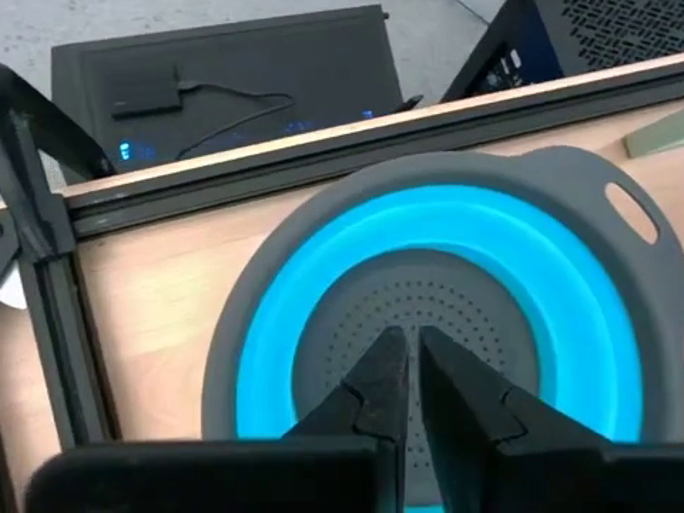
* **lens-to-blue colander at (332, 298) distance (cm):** 25
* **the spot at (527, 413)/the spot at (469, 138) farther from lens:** spot at (469, 138)
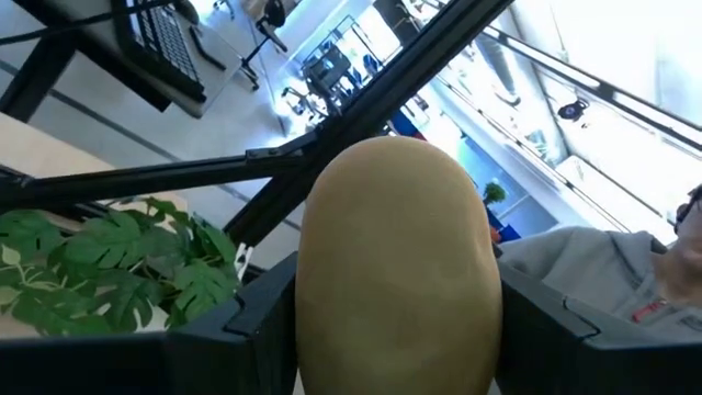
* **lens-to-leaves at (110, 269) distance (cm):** 30
